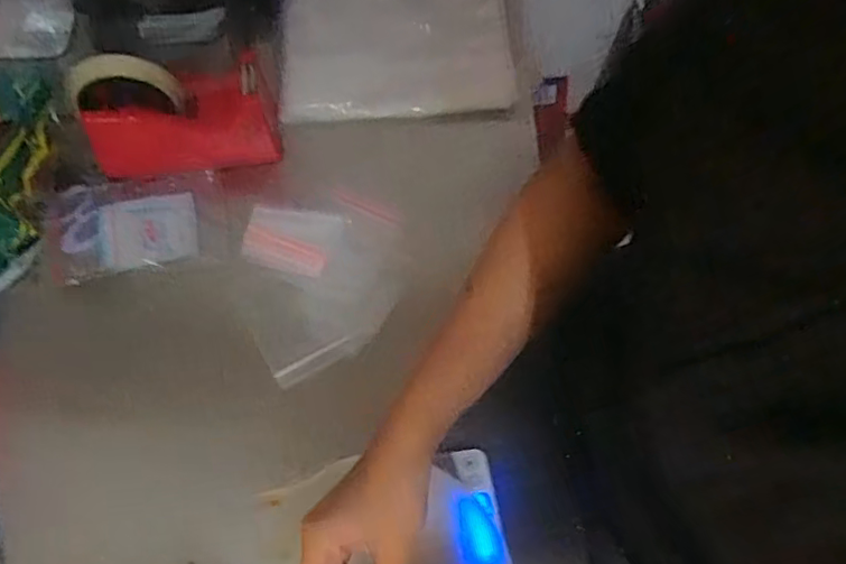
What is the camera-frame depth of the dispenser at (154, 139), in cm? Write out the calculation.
Opposite edges: (95, 161), (279, 97)
True size parallel to the image plane ≈ 15.7 cm
Apparent size = sqrt((279 - 95)^2 + (161 - 97)^2) = 195 px
Focal length ≈ 650 px
Distance = focal length * true size / apparent size = 650 * 15.7 / 195 = 52.3 cm
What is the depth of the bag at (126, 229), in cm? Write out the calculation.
Opposite edges: (45, 242), (228, 206)
True size parallel to the image plane ≈ 15.7 cm
Apparent size = sqrt((228 - 45)^2 + (242 - 206)^2) = 187 px
Distance = focal length * true size / apparent size = 650 * 15.7 / 187 = 54.6 cm
